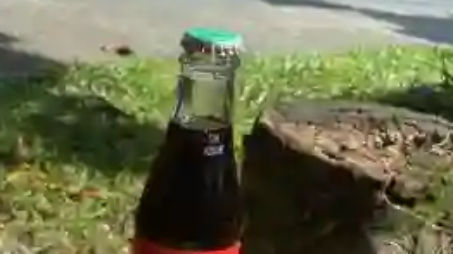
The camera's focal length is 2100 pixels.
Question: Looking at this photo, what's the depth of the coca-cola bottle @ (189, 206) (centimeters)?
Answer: around 109.6 cm

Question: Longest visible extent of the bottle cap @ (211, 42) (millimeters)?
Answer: around 30 mm

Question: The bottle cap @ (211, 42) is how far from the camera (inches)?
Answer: around 40.4 in

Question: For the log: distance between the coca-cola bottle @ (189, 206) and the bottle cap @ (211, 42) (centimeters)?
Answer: around 10.2 cm

